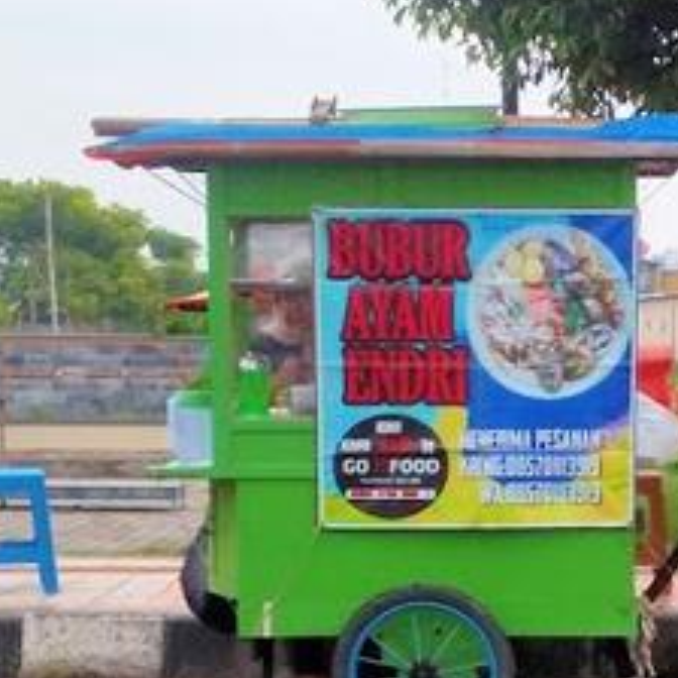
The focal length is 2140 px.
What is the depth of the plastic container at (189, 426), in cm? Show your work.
Edge pixels: (189, 390), (189, 470)
Actual size ≈ 28.6 cm
Size in the image = 470 − 390 = 80 px
Distance from the camera = focal length × actual size / size in the image = 2140 × 28.6 / 80 = 765.0 cm
